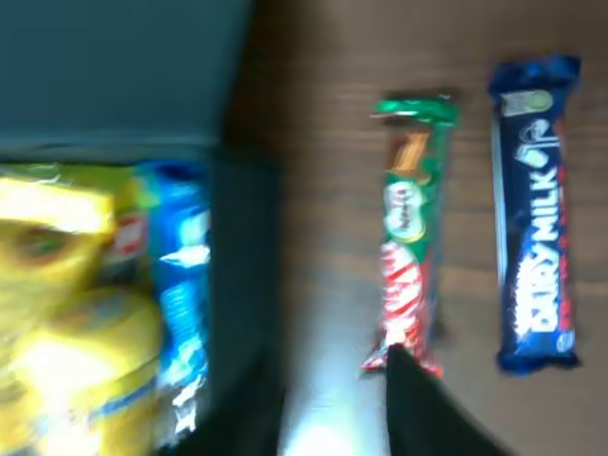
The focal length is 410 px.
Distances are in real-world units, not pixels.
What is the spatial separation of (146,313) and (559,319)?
0.642 ft

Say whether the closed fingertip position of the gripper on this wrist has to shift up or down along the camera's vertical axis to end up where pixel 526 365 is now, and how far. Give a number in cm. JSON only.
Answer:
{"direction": "down", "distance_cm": 3.1}

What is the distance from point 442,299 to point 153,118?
0.161 meters

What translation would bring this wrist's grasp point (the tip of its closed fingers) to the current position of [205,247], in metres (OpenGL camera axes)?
(-0.041, 0.027, -0.059)

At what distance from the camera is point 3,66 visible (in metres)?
0.188

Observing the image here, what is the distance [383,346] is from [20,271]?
18.0 cm

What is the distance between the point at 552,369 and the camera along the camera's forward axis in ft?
0.658

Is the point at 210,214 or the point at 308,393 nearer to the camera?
the point at 210,214

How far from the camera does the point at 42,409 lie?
0.665 ft

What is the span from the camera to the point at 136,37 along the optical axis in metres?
0.178

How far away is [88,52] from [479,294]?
0.215 meters

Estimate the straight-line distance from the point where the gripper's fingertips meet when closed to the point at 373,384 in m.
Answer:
0.142

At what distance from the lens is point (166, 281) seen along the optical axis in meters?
0.202

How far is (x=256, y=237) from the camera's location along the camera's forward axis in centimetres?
20.0

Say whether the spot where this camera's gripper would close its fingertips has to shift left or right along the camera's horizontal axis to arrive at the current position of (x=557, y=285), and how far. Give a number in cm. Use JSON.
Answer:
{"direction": "right", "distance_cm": 10.8}

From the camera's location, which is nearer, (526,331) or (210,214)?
(210,214)

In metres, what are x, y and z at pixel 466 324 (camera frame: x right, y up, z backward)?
(0.085, -0.051, -0.209)

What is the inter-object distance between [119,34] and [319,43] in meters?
0.097

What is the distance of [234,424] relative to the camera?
64mm

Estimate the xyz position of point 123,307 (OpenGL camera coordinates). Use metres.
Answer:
(-0.089, -0.039, -0.208)

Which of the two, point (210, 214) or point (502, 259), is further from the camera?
point (502, 259)

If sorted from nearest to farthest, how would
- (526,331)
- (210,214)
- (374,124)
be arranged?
(210,214), (526,331), (374,124)

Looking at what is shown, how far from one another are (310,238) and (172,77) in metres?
0.106

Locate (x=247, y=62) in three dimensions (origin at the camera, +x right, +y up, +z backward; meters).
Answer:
(-0.031, 0.091, -0.228)

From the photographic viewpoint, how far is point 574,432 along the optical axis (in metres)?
0.200

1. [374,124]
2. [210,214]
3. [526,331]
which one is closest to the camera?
[210,214]

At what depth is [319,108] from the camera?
0.220 meters
